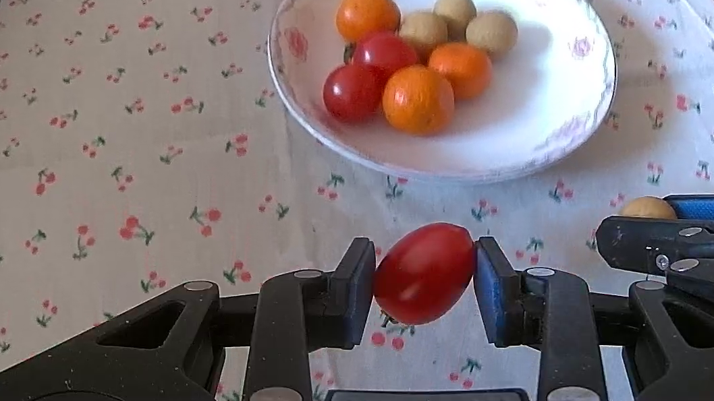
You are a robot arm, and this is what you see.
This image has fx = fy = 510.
Looking at the red tomato, how wide is it, in inches? Number only.
=> 1.4
Could you check which is nearer to the camera, the red tomato or the floral plate?
=> red tomato
